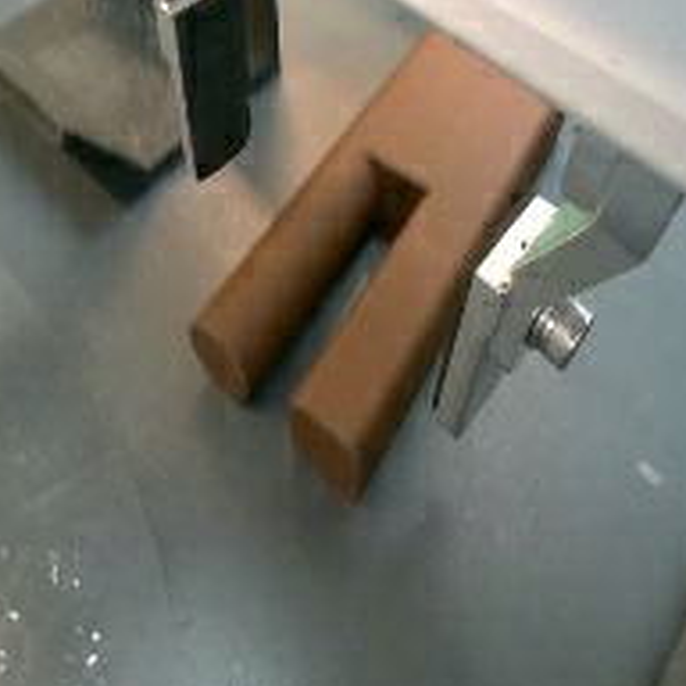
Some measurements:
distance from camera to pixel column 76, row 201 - 0.216 meters
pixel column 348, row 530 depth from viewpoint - 0.158 meters
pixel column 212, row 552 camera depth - 0.154 meters
